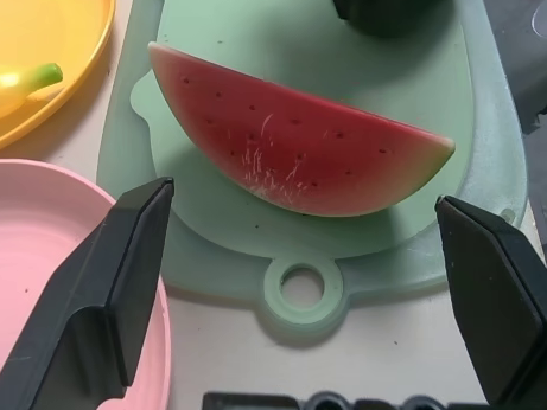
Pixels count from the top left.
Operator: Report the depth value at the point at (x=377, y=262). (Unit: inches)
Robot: About 7.4 in
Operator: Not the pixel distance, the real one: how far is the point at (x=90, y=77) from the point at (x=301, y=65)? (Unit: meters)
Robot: About 0.118 m
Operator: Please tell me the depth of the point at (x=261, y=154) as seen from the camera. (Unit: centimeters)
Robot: About 16.9 cm
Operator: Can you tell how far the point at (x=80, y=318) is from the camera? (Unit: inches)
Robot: About 3.0 in
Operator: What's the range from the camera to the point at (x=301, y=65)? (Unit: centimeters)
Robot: About 24.0 cm
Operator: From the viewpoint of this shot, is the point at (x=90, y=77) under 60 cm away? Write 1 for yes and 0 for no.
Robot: 1
